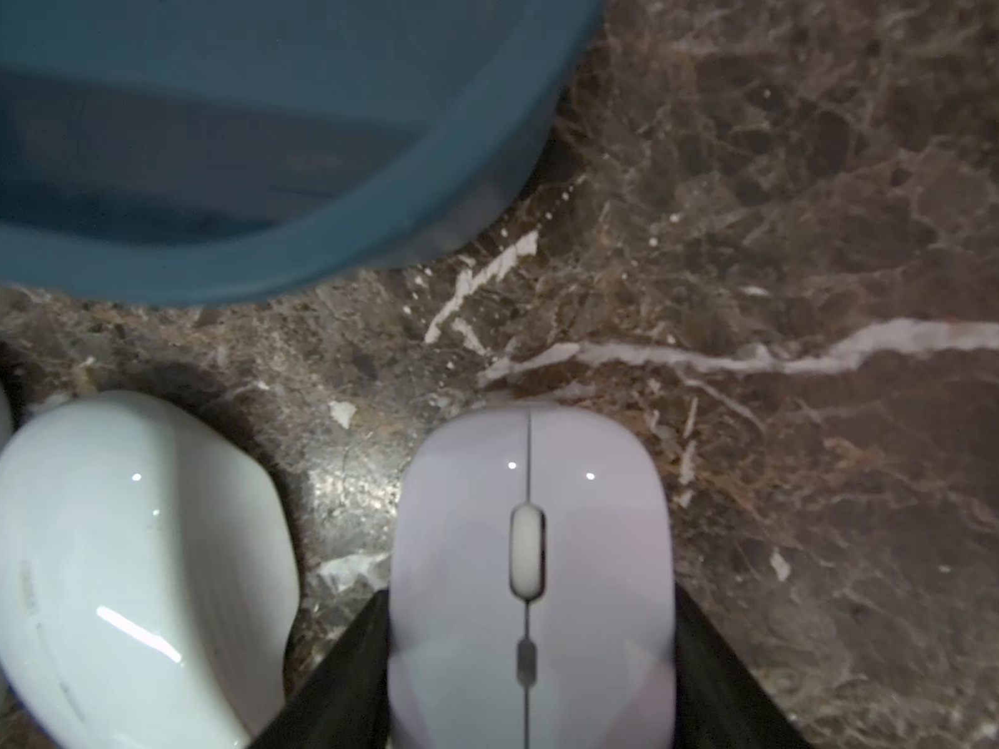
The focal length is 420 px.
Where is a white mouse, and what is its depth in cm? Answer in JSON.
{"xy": [532, 594], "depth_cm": 7.5}
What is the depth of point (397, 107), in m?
0.10
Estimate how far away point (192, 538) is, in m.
0.10
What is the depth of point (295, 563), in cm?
12.0
